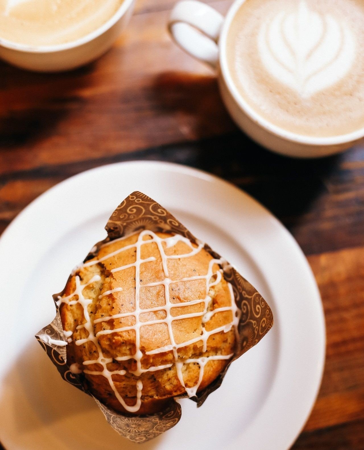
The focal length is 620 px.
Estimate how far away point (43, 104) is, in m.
0.343
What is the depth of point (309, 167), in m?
0.351
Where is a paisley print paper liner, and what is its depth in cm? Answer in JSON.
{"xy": [244, 297], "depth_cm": 29.8}
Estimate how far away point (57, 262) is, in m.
0.325
